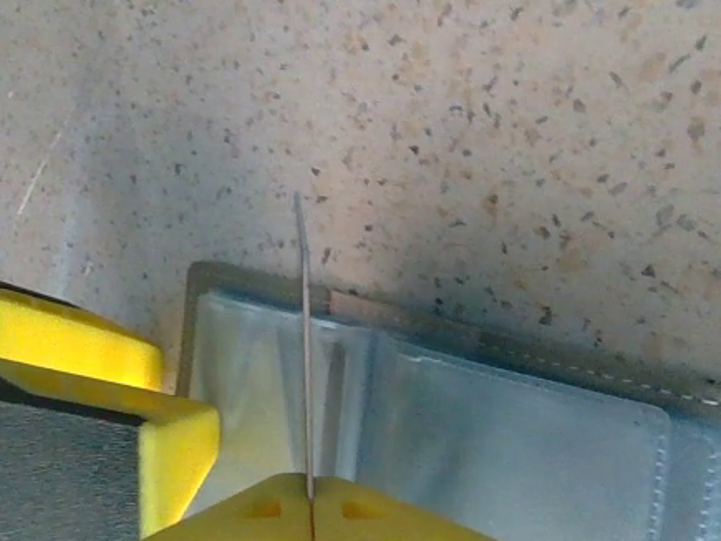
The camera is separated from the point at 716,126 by 0.109 meters.
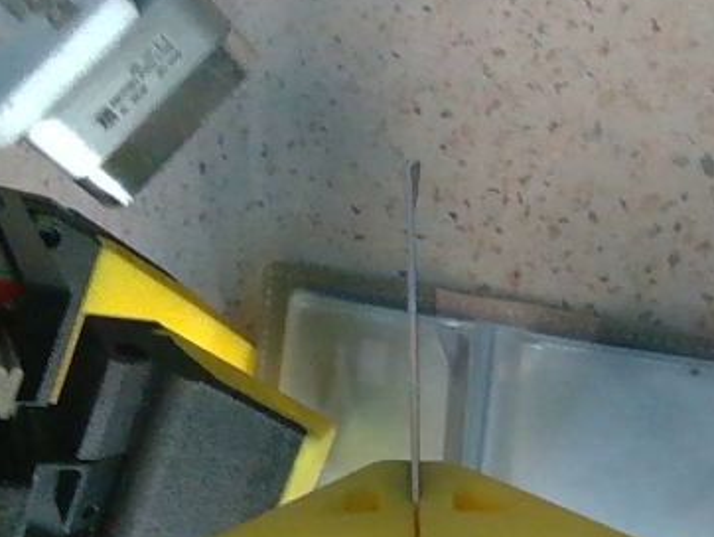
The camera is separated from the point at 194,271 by 0.255 meters.
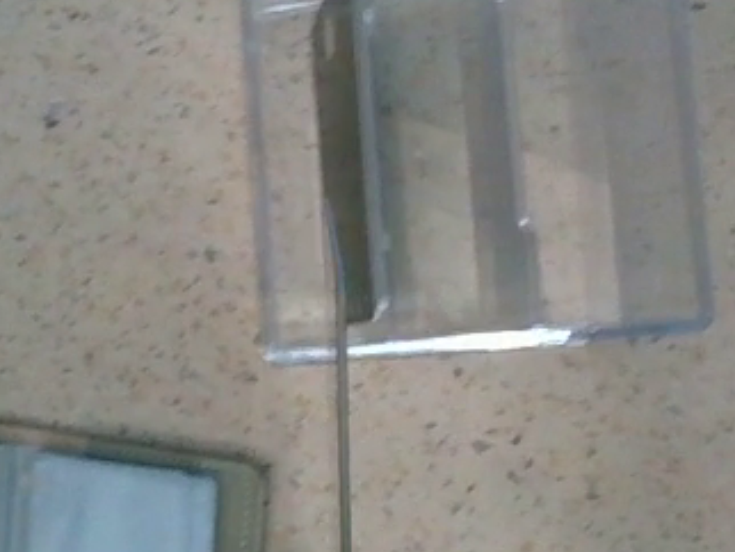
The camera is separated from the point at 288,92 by 0.268 meters.
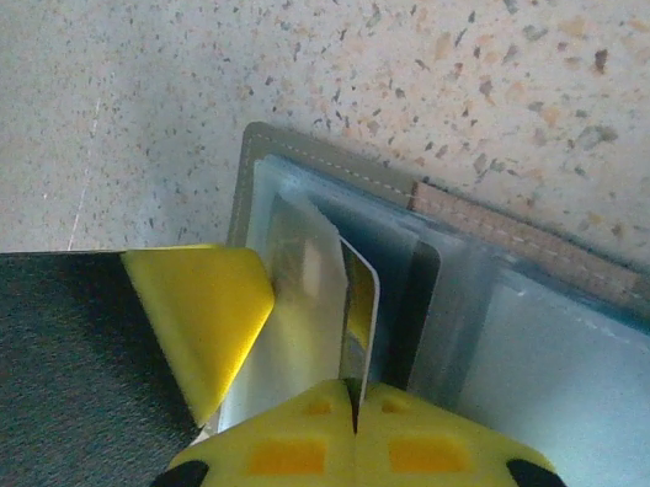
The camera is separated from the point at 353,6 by 0.112 meters.
